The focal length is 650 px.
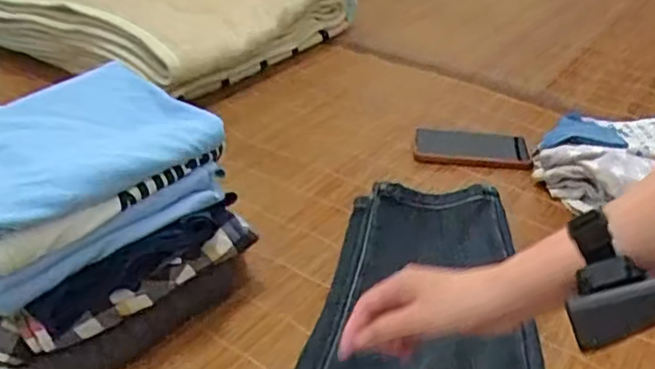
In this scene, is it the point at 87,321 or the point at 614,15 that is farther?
the point at 614,15

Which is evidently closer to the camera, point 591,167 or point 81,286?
point 81,286

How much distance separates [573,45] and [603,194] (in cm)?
53.8

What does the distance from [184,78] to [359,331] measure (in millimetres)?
626

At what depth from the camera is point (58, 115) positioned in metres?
0.640

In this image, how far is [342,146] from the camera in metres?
0.916

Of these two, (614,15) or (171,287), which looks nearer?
(171,287)

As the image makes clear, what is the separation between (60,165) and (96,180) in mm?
31

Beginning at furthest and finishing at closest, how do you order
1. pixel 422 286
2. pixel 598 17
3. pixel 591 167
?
pixel 598 17
pixel 591 167
pixel 422 286

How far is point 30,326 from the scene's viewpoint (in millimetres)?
564

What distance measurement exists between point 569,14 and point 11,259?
1211mm

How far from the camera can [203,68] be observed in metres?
1.004

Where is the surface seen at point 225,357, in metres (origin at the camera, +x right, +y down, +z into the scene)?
(-0.092, 0.158, 0.617)

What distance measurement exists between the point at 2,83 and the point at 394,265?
2.666ft

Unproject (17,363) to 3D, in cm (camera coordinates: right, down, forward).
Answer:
(-25.3, 14.6, 56.9)

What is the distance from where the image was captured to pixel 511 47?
3.760 ft

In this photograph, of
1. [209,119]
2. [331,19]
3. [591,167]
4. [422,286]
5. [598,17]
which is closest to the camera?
[422,286]

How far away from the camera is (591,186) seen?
0.772 m

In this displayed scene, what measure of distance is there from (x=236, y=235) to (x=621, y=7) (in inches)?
45.04

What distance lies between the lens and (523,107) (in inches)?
39.79

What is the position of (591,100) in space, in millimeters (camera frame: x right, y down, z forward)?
(432, -138, 1036)

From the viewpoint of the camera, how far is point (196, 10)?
109.8 centimetres

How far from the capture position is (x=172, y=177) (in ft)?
1.986
